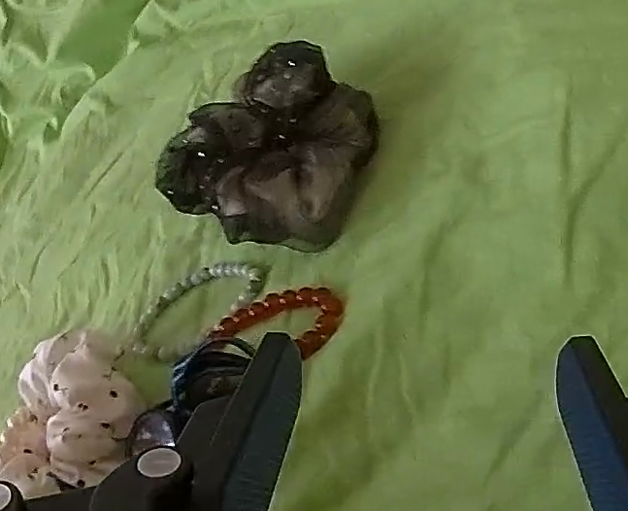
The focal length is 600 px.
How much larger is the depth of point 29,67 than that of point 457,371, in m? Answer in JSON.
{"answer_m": 0.358}
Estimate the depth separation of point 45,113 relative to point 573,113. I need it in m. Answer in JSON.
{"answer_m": 0.354}
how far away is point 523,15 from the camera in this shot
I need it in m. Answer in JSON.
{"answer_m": 0.235}
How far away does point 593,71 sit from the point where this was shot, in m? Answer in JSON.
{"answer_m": 0.193}
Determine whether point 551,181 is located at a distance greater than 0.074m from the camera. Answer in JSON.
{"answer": true}
